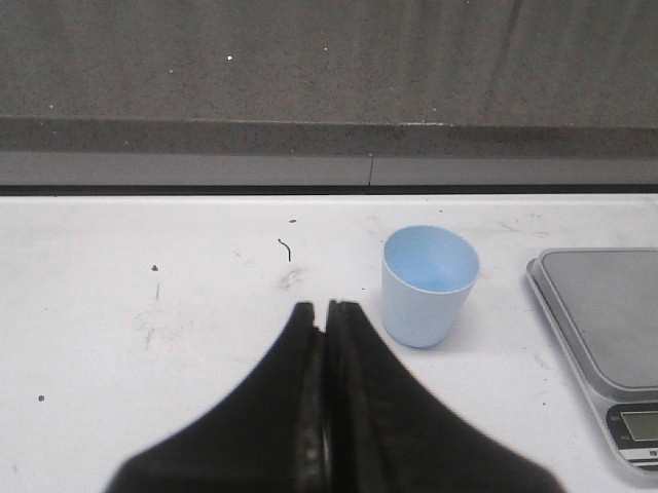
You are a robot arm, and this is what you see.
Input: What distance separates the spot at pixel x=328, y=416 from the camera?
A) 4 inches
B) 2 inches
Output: A
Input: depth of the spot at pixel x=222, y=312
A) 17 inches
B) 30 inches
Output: A
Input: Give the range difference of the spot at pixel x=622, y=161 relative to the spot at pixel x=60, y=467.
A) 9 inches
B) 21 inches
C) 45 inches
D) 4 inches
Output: A
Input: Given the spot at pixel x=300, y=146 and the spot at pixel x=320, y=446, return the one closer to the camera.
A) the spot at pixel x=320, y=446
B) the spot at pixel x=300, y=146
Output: A
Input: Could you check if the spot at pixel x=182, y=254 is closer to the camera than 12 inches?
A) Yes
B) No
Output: B
